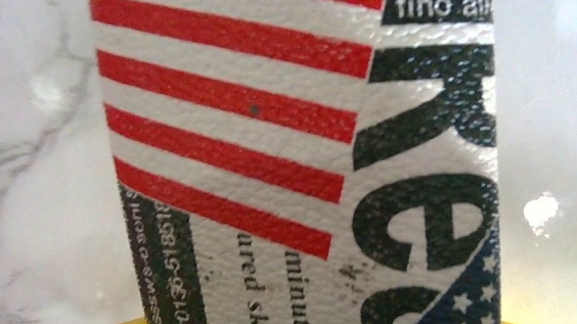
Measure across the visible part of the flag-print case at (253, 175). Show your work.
Real size ≈ 5.5 cm
Opposite edges: (118, 178), (497, 171)
Size in the image = √((497 - 118)² + (178 - 171)²) = 379 px
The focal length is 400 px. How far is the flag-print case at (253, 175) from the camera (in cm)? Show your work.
Depth = focal length × real size / size in the image = 400 × 5.5 / 379 = 5.8 cm
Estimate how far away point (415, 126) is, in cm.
5.4
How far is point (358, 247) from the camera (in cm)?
5.8
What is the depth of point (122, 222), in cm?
9.9
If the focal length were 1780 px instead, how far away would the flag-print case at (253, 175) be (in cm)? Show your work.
Depth = focal length × real size / size in the image = 1780 × 5.5 / 379 = 25.8 cm
